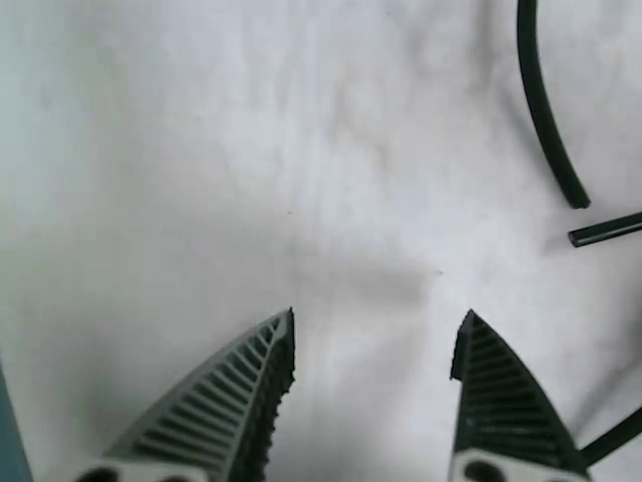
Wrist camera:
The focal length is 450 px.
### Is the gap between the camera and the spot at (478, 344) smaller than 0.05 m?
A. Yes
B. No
B. No

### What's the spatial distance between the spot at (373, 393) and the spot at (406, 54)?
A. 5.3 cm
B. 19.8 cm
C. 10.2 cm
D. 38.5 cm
C. 10.2 cm

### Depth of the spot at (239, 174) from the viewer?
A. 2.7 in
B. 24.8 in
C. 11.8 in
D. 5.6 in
D. 5.6 in

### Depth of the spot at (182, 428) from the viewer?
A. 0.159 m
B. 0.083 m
B. 0.083 m

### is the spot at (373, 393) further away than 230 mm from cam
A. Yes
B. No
B. No

